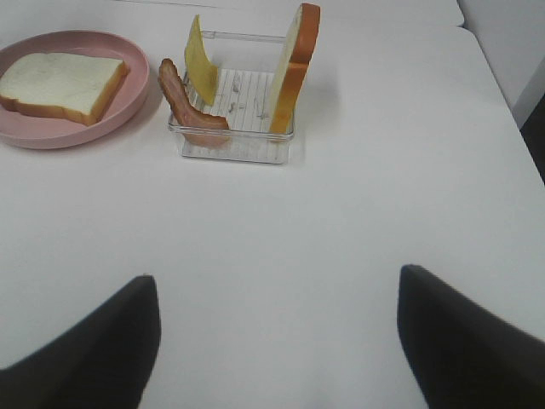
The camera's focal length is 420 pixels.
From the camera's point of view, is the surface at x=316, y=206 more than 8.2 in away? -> yes
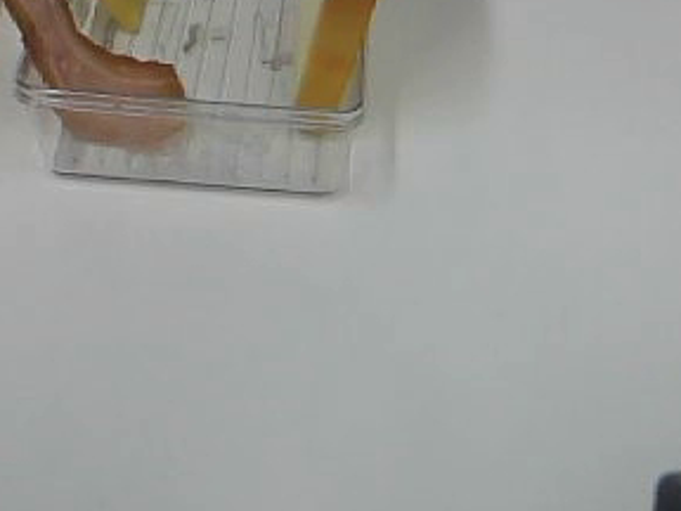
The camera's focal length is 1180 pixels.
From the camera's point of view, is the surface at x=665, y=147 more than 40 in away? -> no
